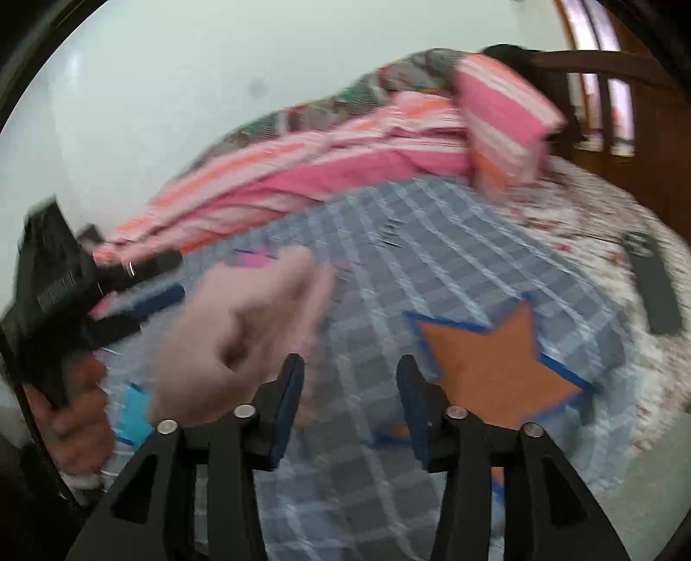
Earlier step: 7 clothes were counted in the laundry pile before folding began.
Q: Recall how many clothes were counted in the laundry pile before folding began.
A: 7 clothes were counted in the pile.
Q: How much larger is the depth of the bedspread seen at 453,259 than that of the spot at pixel 366,425 in metres?
A: Close to 0.107 meters.
Q: how far between the bedspread seen at 453,259 and the spot at pixel 367,265
I need it in metres.
A: Looks like 0.109 meters.
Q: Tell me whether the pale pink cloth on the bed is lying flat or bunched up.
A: The pale pink cloth is bunched up.
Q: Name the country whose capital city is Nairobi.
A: Nairobi is the capital of Kenya.
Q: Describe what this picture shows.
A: A bed with a grey checked cover, a bunched-up pale pink cloth and striped bedding is seen past black gripper fingers, with a hand holding another black gripper at the left.
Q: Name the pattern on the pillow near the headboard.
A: pink, orange and white stripes
